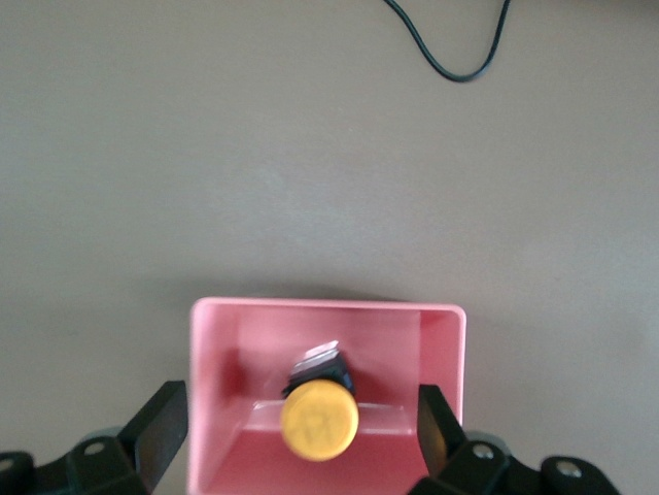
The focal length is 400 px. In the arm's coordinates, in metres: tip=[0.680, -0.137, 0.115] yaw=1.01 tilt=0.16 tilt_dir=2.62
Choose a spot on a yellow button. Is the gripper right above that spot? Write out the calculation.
Yellow button: pixel (320, 418)
Where the gripper would land: (316, 342)
Error right in the picture ≈ 0.005 m
Error up in the picture ≈ -0.022 m
Picture right, in the arm's axes = (cos(yaw), sin(yaw)) = (cos(1.01), sin(1.01)) = (0.532, 0.847)
Picture up, in the arm's axes = (-sin(yaw), cos(yaw)) = (-0.847, 0.532)
Move = error right × picture right + error up × picture up = 0.005 × (0.532, 0.847) + (-0.022) × (-0.847, 0.532) = (0.021, -0.007) m
Goal = tip + move = (0.680, -0.137) + (0.021, -0.007) = (0.701, -0.144) m
Distance to move = √(0.021² + (-0.007)²) = 0.022 m
Lined up (within 0.02 m)? 0.022 ≥ 0.02, so no
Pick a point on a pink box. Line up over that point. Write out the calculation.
Pink box: pixel (443, 341)
Where the gripper would land: (316, 342)
Error right in the picture ≈ 0.077 m
Error up in the picture ≈ 0.008 m
Picture right, in the arm's axes = (cos(yaw), sin(yaw)) = (cos(1.01), sin(1.01)) = (0.532, 0.847)
Picture up, in the arm's axes = (-sin(yaw), cos(yaw)) = (-0.847, 0.532)
Move = error right × picture right + error up × picture up = 0.077 × (0.532, 0.847) + 0.008 × (-0.847, 0.532) = (0.034, 0.069) m
Goal = tip + move = (0.680, -0.137) + (0.034, 0.069) = (0.714, -0.068) m
Distance to move = √(0.034² + 0.069²) = 0.077 m
Lined up before the move (within 0.02 m)? 0.077 ≥ 0.02, so no
